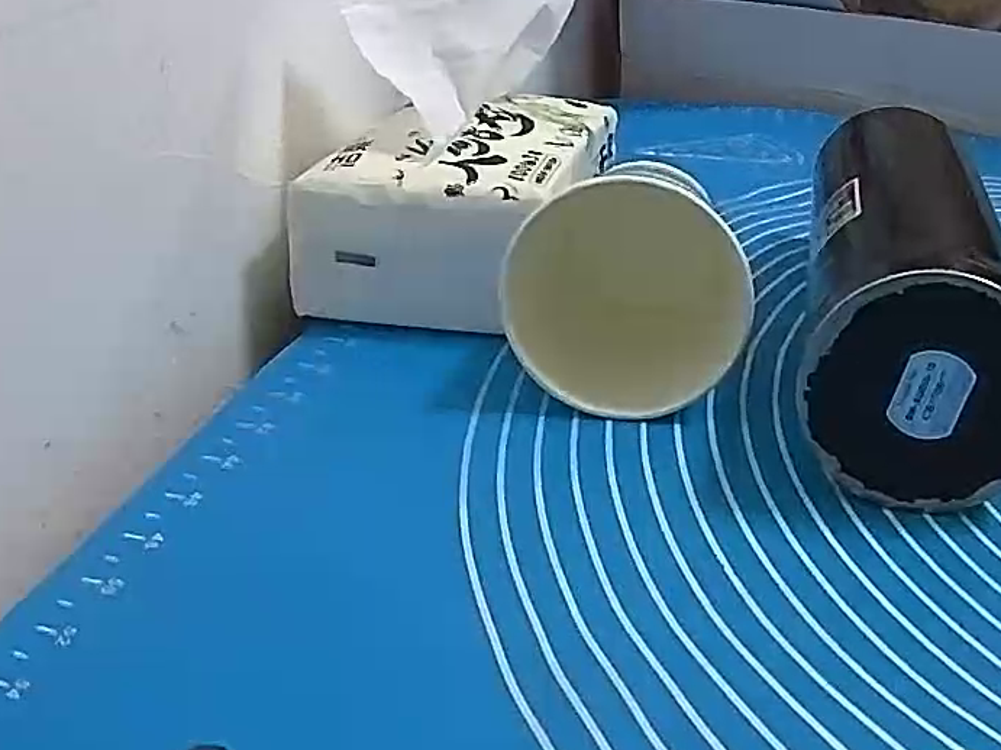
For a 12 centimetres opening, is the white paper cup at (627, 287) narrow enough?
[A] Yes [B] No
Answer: A
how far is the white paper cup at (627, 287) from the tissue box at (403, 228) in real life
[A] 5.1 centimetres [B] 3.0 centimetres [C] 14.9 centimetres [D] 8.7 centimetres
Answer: D
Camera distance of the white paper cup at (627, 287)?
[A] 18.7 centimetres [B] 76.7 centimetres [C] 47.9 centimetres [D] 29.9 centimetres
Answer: D
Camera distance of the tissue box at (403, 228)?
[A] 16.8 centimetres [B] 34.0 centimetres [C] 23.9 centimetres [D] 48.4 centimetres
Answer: B
